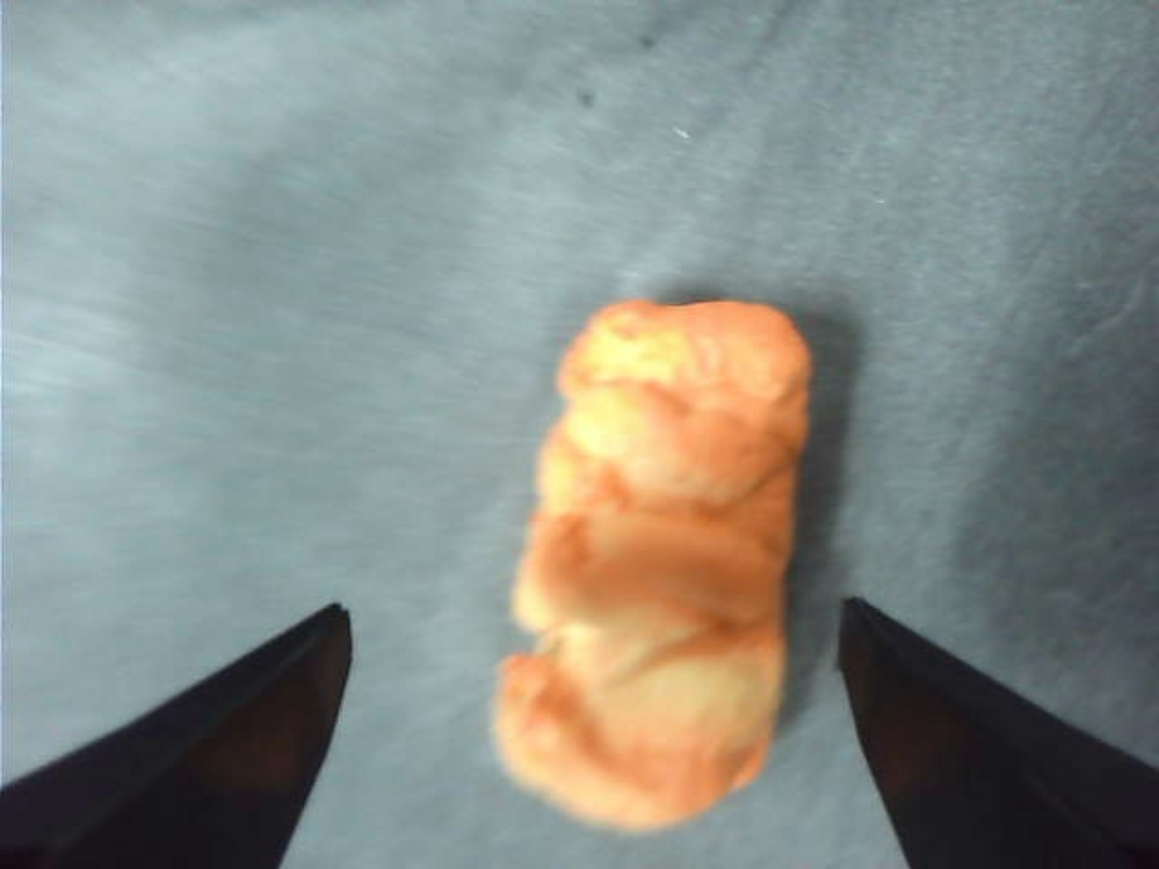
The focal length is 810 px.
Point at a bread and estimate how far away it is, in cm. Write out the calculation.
Pixel: (660, 553)
Endpoints: (616, 826), (705, 303)
Apparent span = √((705 − 616)² + (826 − 303)²) = 531 px
Actual span ≈ 10.9 cm
Depth = focal length × actual span / apparent span = 810 × 10.9 / 531 = 16.6 cm
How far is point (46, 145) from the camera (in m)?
0.283
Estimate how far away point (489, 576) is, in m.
0.208
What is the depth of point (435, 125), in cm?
24.4
